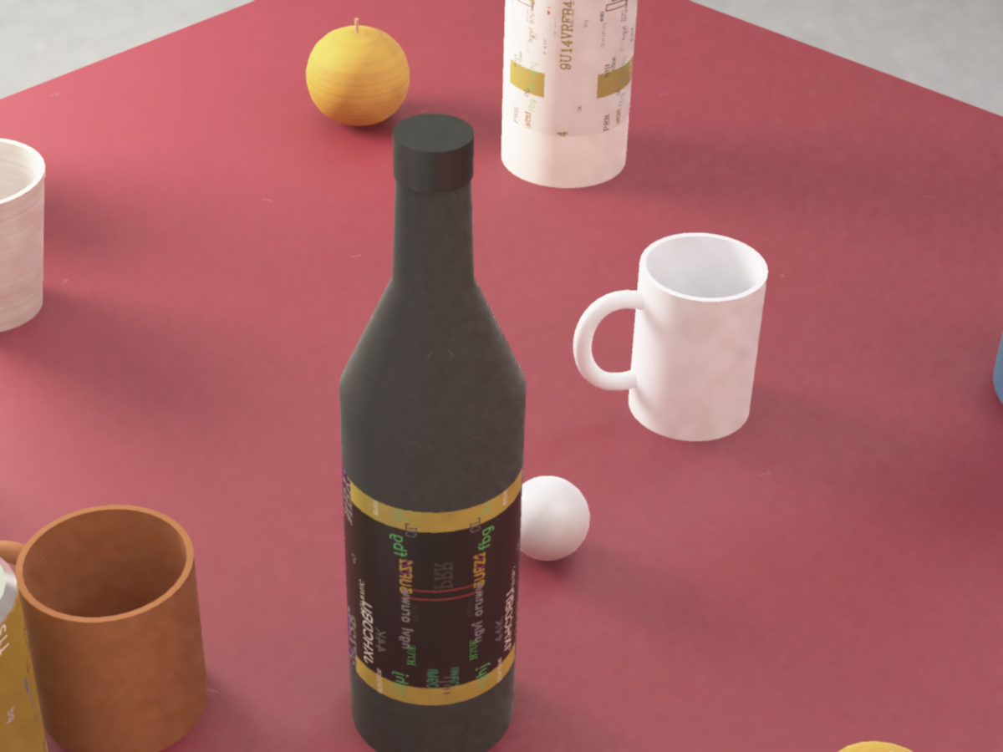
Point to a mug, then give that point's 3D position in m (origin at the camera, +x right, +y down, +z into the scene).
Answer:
[686,336], at (0.100, -0.021, 0.958)

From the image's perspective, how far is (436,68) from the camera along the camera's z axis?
1.369 meters

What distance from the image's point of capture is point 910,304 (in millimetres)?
1117

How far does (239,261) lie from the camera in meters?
1.139

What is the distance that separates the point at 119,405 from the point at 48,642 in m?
0.269

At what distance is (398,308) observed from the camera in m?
0.685

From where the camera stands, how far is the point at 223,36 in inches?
55.39

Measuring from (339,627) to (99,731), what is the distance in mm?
134

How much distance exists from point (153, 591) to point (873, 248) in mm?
560

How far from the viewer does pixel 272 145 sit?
126.4cm

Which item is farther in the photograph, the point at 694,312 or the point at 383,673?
the point at 694,312

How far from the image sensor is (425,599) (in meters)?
0.740

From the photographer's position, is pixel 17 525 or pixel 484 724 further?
pixel 17 525

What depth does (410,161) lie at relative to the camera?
0.647 metres

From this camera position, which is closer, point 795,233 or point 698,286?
point 698,286

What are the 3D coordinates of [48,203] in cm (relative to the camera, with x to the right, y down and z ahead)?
(-30.3, -11.6, 119.2)

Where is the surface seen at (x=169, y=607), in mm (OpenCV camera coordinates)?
(-143, 99, 765)

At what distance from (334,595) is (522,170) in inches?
17.11
